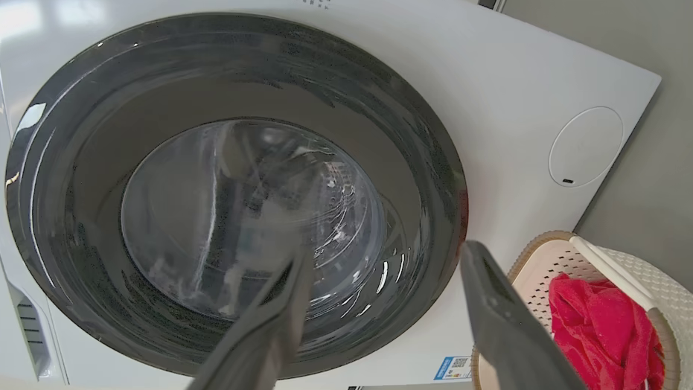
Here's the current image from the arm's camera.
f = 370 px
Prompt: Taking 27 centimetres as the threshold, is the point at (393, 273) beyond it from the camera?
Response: yes

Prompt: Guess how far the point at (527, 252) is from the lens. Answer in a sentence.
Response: I'd say 45 centimetres.

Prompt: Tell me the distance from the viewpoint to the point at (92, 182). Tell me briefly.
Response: 37 centimetres from the camera.

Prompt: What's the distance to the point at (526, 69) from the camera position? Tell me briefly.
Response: 40 centimetres or so.

